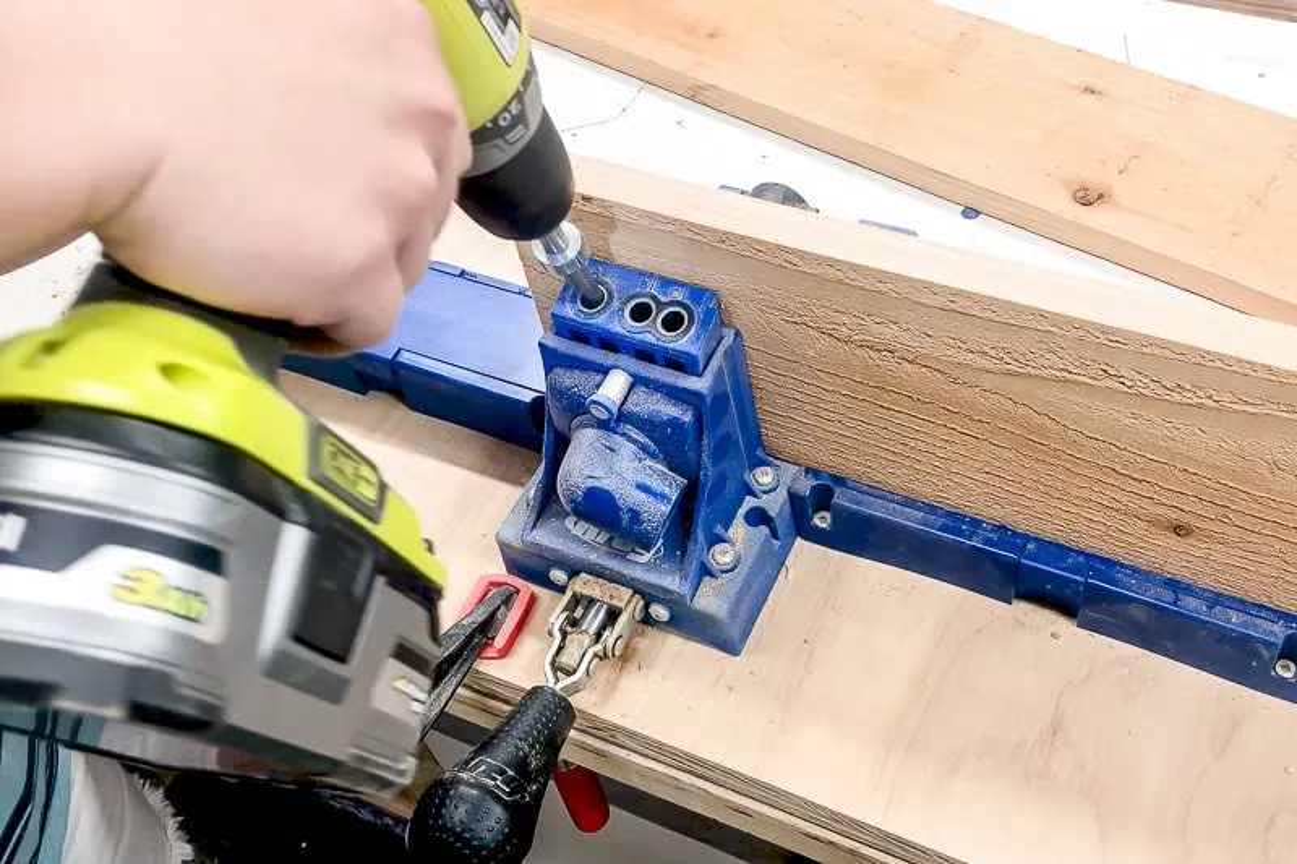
Quick check: width of the metal clamp bar at column 589, row 631? (Unit: millimeters) Reply in plain English.
Answer: From the image, the width of the metal clamp bar at column 589, row 631 is estimated at 28mm.
How far is the metal clamp bar at column 589, row 631 from me, looking through this camera? (Unit: millimeters) Reply in plain English.
Answer: Measured from the camera, the metal clamp bar at column 589, row 631 is 613mm away.
